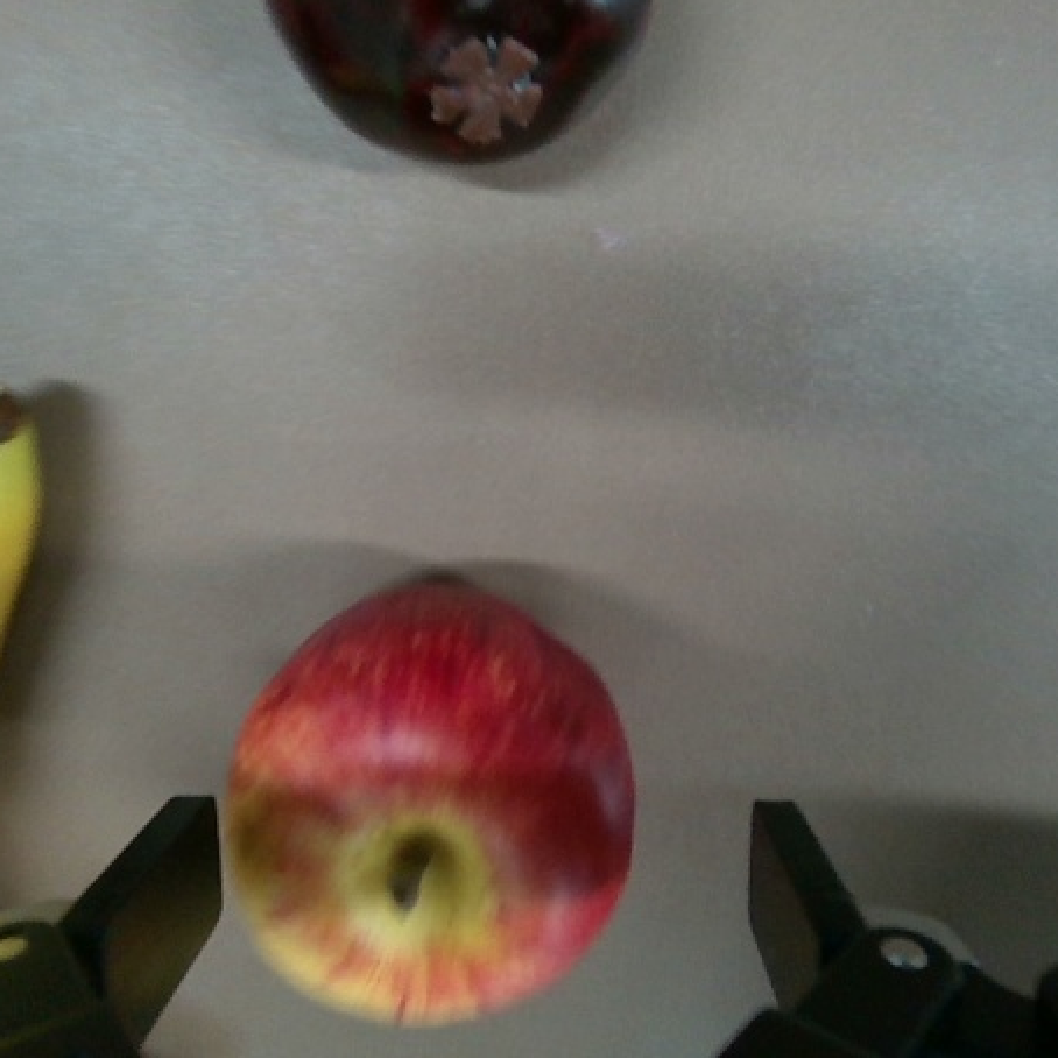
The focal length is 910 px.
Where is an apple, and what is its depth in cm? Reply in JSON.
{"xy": [427, 814], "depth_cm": 13.9}
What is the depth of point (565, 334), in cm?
18.4
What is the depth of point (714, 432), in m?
0.19
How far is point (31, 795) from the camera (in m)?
0.21
